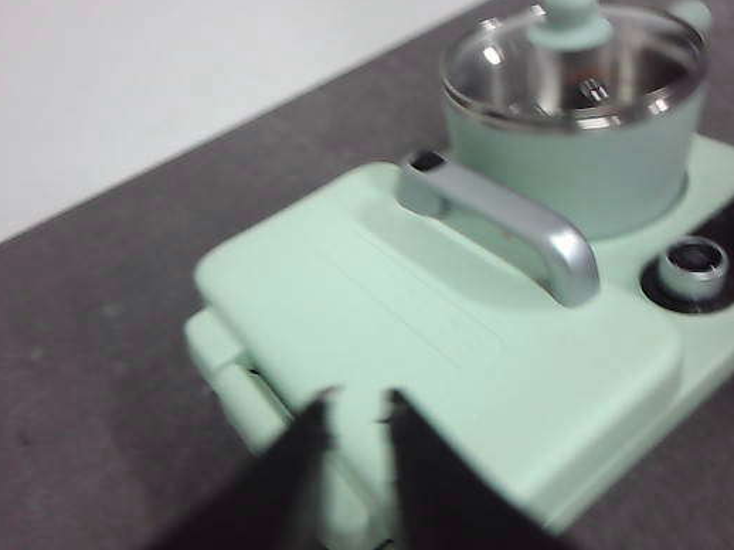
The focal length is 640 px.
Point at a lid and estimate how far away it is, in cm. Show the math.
Pixel: (577, 63)
Endpoints: (444, 53), (704, 53)
Size in the image = 704 − 444 = 260 px
Actual size ≈ 15.6 cm
Distance from the camera = focal length × actual size ÷ size in the image = 640 × 15.6 ÷ 260 = 38.4 cm
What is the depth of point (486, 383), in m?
0.295
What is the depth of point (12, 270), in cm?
60.8
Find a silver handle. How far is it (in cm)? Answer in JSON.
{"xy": [435, 183], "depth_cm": 36.6}
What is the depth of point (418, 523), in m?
0.088
